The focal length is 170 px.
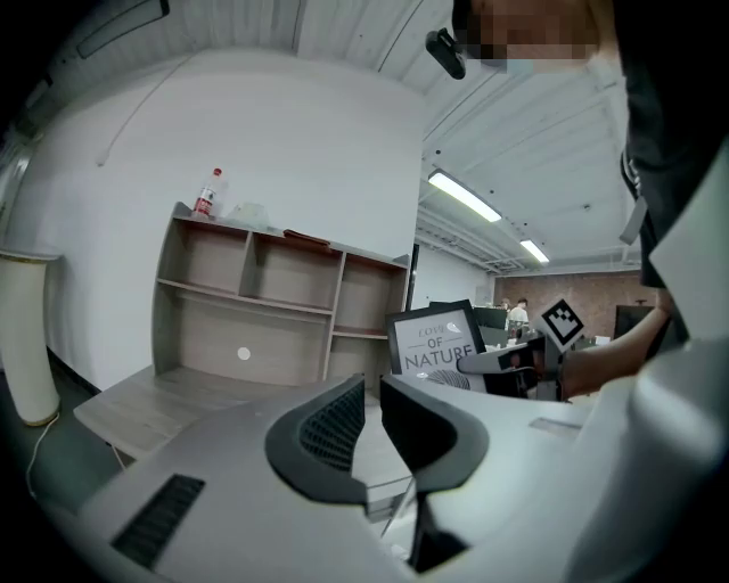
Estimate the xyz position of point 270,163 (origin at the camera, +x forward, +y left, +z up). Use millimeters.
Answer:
(584, 416, 547)

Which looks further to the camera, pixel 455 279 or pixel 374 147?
pixel 455 279

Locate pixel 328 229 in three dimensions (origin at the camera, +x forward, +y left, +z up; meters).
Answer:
(0.675, 0.158, 0.250)

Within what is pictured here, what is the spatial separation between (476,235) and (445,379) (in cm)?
411.4

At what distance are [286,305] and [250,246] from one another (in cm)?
22.0

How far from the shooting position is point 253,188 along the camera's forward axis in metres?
0.563

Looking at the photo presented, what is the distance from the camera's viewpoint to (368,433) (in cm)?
44.6

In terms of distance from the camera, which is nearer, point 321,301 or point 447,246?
point 321,301

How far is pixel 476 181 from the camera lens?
1.973 m

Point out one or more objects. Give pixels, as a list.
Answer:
- shelf (263, 306)
- bottle (207, 193)

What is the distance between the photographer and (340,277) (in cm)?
55.5

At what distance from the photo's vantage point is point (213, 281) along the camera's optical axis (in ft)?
1.681

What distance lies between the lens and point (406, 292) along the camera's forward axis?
2.108 ft

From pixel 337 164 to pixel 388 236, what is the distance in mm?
419

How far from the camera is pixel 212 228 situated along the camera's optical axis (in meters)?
0.446

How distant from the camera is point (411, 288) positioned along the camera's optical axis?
12.401 feet

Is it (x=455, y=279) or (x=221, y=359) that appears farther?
(x=455, y=279)

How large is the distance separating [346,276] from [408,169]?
2.318 feet
